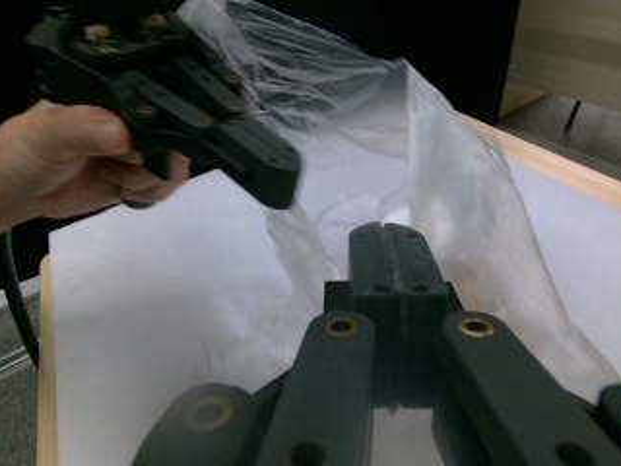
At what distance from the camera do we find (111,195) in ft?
0.901

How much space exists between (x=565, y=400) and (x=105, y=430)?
1.101 ft

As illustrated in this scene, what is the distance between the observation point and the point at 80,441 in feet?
1.008

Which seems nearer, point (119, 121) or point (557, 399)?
point (557, 399)

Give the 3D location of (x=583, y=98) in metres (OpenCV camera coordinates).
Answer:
(0.946, -0.469, 1.382)

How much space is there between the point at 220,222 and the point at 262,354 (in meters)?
0.192

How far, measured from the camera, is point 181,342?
359 millimetres

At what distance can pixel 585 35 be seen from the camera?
4.240 feet

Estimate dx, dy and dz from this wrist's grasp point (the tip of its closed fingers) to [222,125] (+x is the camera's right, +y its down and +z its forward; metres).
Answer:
(-0.057, -0.054, 0.080)

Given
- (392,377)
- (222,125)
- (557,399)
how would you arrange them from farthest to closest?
(222,125) > (392,377) > (557,399)

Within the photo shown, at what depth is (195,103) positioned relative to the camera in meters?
0.213

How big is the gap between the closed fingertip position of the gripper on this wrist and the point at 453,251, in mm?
58

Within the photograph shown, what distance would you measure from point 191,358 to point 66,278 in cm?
19.8

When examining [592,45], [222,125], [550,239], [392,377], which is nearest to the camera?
[392,377]

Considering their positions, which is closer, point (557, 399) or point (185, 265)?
point (557, 399)

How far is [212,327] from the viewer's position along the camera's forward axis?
1.198ft

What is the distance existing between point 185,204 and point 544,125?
1729 millimetres

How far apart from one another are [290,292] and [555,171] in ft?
1.093

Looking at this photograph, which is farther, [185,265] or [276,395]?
[185,265]

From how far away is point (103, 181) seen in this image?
26.6 cm

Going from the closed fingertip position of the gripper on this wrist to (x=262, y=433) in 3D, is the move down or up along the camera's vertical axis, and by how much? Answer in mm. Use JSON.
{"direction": "down", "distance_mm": 20}

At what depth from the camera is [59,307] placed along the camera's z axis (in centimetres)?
42.2

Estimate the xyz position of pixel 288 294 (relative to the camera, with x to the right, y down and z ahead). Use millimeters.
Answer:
(-19, 55, 380)

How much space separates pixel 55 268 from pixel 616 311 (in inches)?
21.02

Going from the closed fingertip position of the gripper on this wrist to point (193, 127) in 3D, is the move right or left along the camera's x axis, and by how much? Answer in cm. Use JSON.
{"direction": "left", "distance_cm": 6.9}

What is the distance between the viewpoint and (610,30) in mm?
1224

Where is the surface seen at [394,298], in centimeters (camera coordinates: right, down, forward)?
(1.6, 1.2, 8.0)
